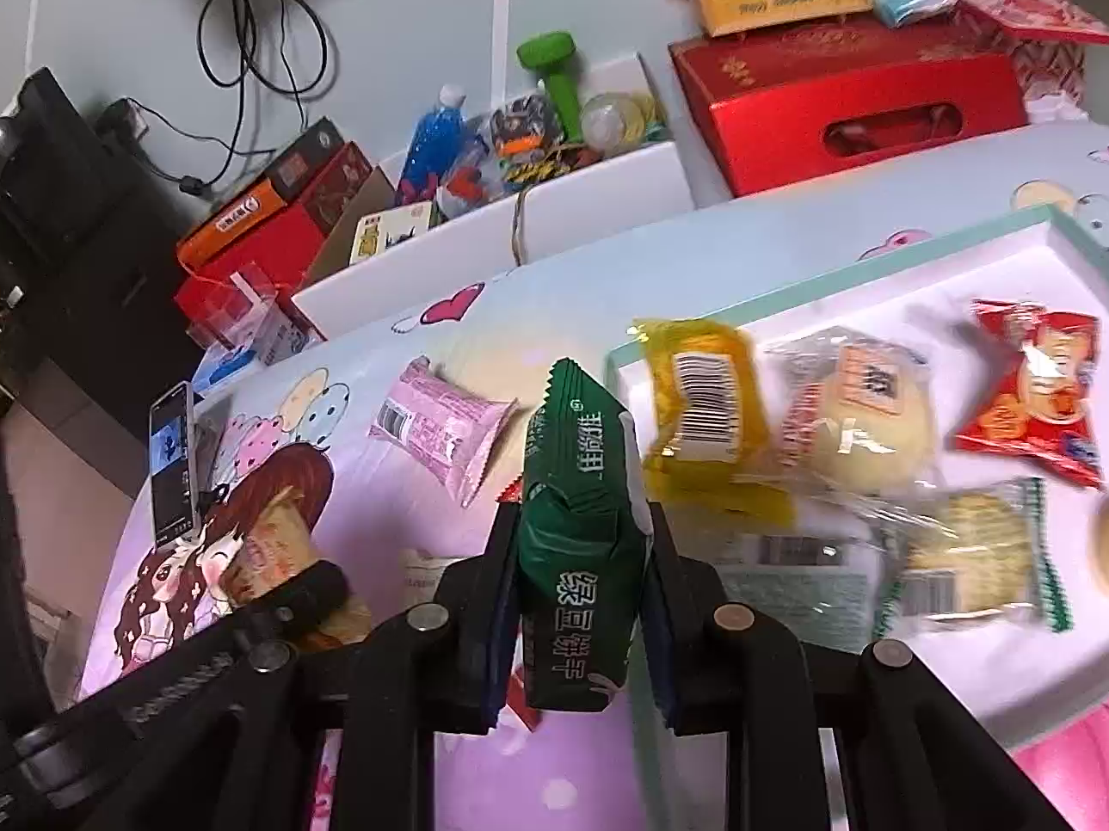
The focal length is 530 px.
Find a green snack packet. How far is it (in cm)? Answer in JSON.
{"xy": [577, 546], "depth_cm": 9.1}
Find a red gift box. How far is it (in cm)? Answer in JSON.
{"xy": [848, 107], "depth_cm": 36.5}
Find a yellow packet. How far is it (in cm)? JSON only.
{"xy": [698, 404], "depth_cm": 19.7}
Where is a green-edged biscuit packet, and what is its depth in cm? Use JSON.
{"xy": [982, 550], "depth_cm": 13.8}
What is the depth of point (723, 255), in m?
0.332
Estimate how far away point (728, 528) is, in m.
0.187
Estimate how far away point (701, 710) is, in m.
0.064
